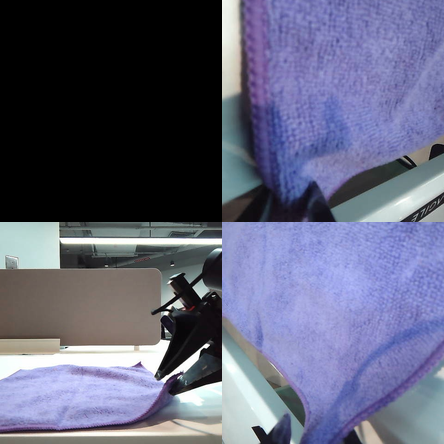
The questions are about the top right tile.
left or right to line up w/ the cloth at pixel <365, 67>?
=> right
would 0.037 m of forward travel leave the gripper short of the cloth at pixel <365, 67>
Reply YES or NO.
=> NO
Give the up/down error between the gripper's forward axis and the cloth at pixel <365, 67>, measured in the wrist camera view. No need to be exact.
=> up 0.04 m
